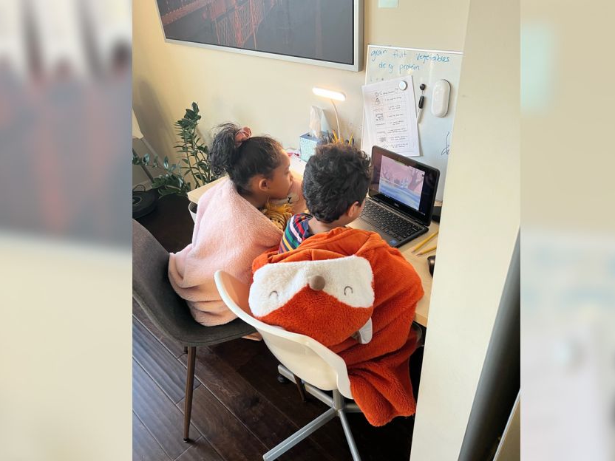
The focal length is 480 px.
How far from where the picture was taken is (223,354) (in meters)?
2.06

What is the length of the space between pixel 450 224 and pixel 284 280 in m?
0.53

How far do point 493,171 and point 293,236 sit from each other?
91 cm

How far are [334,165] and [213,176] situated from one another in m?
1.30

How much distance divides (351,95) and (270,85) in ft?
1.59

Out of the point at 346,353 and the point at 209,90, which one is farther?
the point at 209,90

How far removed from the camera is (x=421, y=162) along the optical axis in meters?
1.78

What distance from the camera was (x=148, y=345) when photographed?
2136 mm

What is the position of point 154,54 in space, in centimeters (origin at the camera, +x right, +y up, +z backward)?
(-88, 101, -276)

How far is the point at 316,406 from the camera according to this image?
1.80 metres

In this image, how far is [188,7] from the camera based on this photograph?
2.30 metres

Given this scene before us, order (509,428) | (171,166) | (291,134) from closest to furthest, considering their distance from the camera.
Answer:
(509,428) → (291,134) → (171,166)

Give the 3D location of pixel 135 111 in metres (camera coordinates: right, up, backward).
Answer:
(-1.09, 0.76, -3.07)

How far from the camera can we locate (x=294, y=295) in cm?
109

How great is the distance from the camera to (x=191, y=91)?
2670mm

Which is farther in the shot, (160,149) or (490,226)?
(160,149)

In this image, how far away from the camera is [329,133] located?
79.8 inches

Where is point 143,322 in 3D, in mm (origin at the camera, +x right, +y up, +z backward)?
(-771, -434, -2276)

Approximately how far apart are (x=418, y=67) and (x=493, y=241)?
121 cm

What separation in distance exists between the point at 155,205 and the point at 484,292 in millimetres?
2805

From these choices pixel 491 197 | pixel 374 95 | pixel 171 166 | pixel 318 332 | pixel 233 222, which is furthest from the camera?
pixel 171 166

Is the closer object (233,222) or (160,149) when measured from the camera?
(233,222)

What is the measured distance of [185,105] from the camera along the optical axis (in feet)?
9.14
